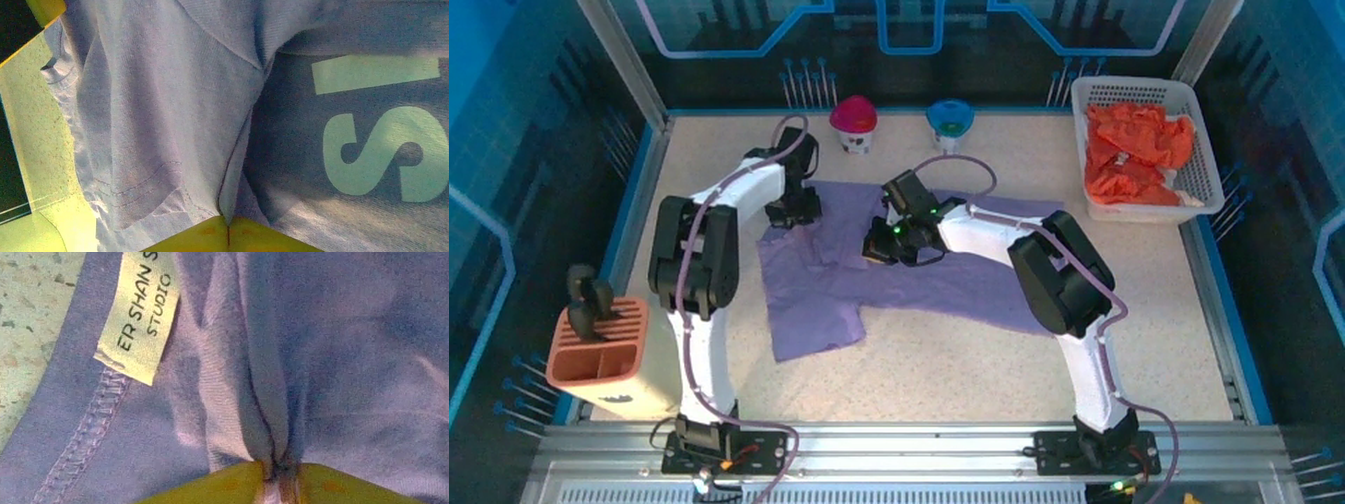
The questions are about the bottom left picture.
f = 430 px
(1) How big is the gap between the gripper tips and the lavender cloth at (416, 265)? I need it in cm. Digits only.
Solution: 5.7
